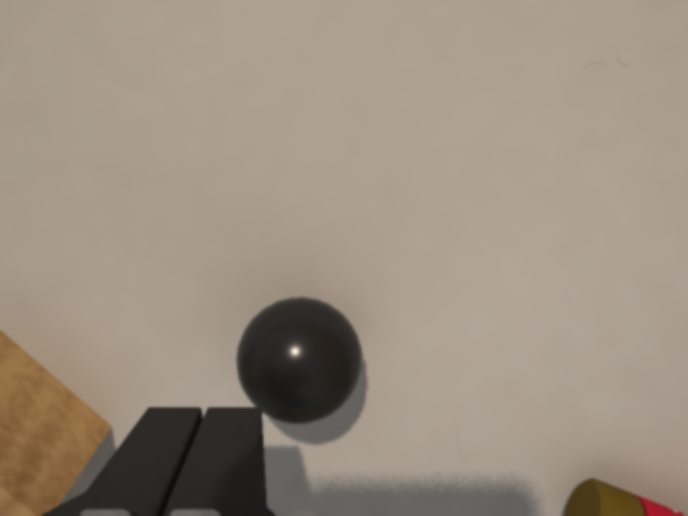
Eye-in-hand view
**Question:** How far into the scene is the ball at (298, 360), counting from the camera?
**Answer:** around 129 mm

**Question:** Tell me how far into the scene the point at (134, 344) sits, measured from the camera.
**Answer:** around 158 mm

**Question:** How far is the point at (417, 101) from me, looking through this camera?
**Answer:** around 137 mm

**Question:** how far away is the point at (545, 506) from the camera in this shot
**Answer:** around 167 mm

